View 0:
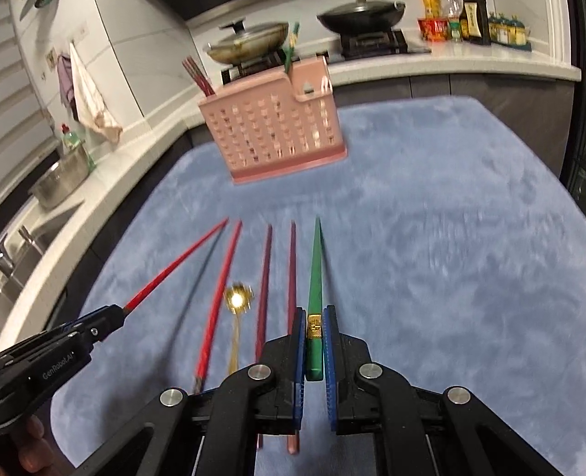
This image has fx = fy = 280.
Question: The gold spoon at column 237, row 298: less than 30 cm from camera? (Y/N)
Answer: Y

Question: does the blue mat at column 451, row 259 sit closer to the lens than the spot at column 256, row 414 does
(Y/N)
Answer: N

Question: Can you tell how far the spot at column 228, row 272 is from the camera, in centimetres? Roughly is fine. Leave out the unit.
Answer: 30

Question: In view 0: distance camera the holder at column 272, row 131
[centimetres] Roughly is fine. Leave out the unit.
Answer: 38

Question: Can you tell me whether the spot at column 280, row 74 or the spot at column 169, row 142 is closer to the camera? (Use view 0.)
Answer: spot at column 280, row 74

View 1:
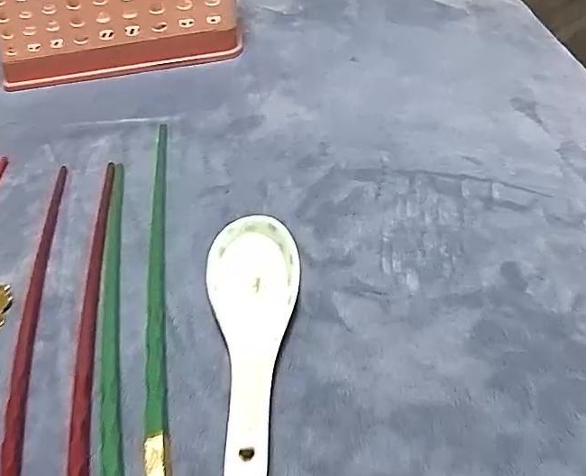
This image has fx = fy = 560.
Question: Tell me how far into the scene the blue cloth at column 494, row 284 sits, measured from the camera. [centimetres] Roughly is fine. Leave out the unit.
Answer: 24

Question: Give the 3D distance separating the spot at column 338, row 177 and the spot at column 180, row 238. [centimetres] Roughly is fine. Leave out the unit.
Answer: 9

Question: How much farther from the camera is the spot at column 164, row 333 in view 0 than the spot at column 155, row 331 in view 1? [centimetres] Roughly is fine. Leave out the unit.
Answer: 6

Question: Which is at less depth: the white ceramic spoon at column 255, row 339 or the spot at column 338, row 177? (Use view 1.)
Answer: white ceramic spoon at column 255, row 339

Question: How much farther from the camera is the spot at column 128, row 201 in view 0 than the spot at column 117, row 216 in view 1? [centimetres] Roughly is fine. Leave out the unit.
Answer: 30

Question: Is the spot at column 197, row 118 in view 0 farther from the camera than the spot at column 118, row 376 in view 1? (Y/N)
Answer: Y

